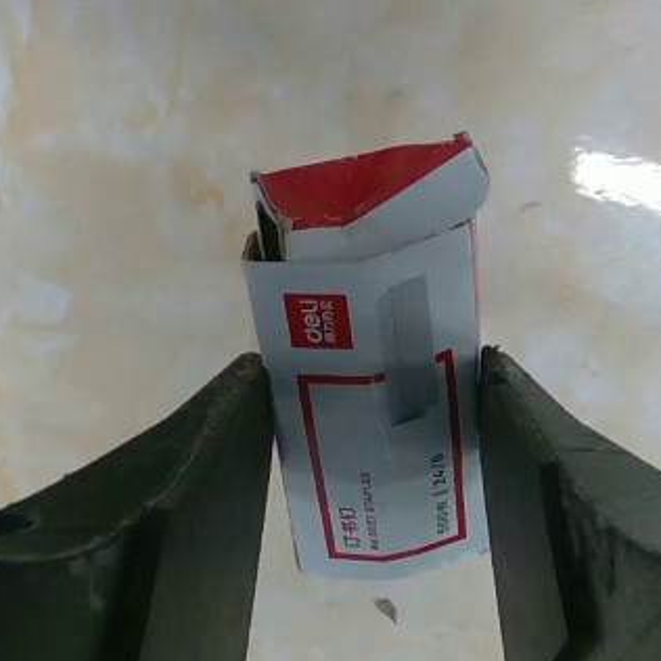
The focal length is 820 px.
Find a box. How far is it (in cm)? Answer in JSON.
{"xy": [360, 256], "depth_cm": 12.2}
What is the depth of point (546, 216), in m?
0.20
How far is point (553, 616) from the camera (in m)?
0.08
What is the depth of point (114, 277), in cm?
21.9
